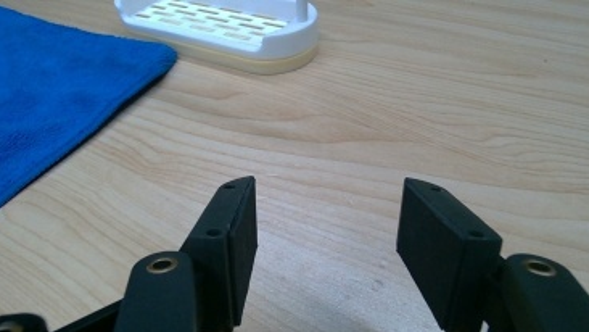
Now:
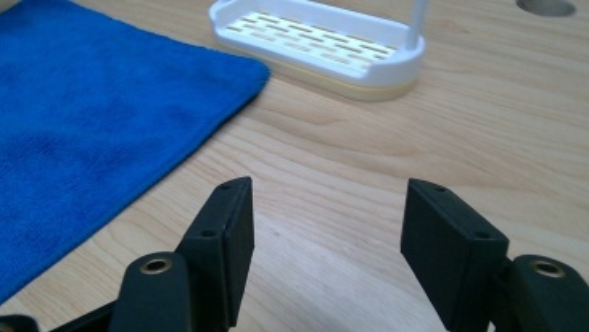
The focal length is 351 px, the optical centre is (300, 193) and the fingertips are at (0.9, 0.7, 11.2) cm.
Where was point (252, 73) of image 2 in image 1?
[155, 56]
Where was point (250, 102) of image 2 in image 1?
[154, 83]
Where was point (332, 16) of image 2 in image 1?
out of view
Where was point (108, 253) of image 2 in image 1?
[2, 234]
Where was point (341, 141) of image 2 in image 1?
[239, 111]
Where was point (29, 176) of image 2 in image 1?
out of view
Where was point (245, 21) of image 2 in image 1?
[155, 8]
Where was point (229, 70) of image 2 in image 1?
[134, 55]
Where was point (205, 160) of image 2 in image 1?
[105, 140]
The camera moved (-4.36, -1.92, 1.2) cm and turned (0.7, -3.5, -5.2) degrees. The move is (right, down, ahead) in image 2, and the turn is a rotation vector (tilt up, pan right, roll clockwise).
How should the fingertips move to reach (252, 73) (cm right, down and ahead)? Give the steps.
Match in image 1: (155, 56)
Lens distortion: small
Corrected for the turn = (155, 56) rotated by (-0.7, 3.5, 5.2) degrees = (192, 53)
Disparity in x = 192 − 252 = -60 px
Pixels from centre = 192 − 300 = -108 px
Depth = (focal length × move right − pixels from centre × move ahead) / disparity = (351 × (-4.36) − (-108) × 1.2) / (-60) = (-1530.36 − (-129.6)) / (-60) = -1400.76 / (-60) = 23.3 cm
Right of the camera = (x − centre x) × depth / focal length = (252 − 300) × 23.3 / 351 = -3.2 cm
Down from the camera = (y − centre y) × depth / focal length = (73 − 193) × 23.3 / 351 = -8.0 cm
Offset = (right, down, depth) − fingertips = (-3.2, -8.0, 23.3) − (0.9, 0.7, 11.2) = (-4.1, -8.7, 12.1) cm
Between the fingers? no
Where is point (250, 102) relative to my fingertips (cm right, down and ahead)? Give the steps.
Match in image 1: (154, 83)
Lens distortion: small
Corrected for the turn = (154, 83) rotated by (-0.7, 3.5, 5.2) degrees = (189, 79)
Disparity in x = 189 − 250 = -61 px
Pixels from centre = 189 − 300 = -111 px
Depth = (focal length × move right − pixels from centre × move ahead) / disparity = (351 × (-4.36) − (-111) × 1.2) / (-61) = (-1530.36 − (-133.2)) / (-61) = -1397.16 / (-61) = 22.9 cm
Right of the camera = (x − centre x) × depth / focal length = (250 − 300) × 22.9 / 351 = -3.3 cm
Down from the camera = (y − centre y) × depth / focal length = (102 − 193) × 22.9 / 351 = -5.9 cm
Offset = (right, down, depth) − fingertips = (-3.3, -5.9, 22.9) − (0.9, 0.7, 11.2) = (-4.2, -6.6, 11.7) cm
Between the fingers? no
